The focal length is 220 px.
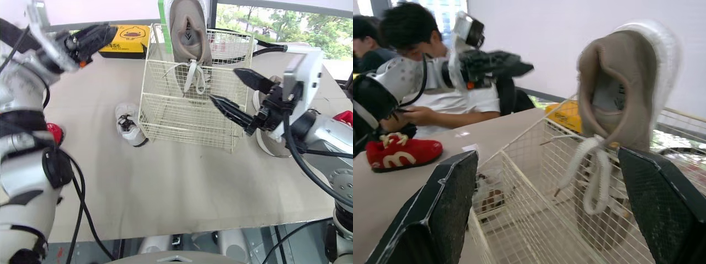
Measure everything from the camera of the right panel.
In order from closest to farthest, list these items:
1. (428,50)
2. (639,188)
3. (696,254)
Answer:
(696,254), (639,188), (428,50)

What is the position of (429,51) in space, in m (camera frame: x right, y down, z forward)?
(-0.418, -0.346, 0.905)

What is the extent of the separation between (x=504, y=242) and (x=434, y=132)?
2.309 ft

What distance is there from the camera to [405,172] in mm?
492

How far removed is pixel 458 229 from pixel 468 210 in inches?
0.49

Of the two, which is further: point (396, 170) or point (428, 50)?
point (428, 50)

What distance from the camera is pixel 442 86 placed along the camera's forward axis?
1.195 ft

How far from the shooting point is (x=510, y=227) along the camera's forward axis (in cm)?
35.5

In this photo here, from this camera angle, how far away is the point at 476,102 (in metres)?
0.907

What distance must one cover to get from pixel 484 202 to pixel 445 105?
675 mm

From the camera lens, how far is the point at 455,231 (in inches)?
2.83

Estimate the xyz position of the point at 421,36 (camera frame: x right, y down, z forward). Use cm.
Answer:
(-45.2, -40.6, 89.7)

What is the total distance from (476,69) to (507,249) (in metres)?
0.272

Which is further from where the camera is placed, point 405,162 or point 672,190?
point 405,162

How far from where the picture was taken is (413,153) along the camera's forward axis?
500 millimetres

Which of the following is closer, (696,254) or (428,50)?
(696,254)

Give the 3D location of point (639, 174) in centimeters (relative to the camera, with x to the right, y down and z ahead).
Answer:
(4.2, 1.6, 8.3)

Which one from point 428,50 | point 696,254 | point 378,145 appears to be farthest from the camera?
point 428,50

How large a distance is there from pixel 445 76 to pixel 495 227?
263mm

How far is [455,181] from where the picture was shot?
0.075 metres

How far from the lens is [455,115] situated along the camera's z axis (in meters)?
0.896

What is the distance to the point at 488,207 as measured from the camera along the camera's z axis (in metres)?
0.361

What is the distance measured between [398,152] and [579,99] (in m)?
0.452
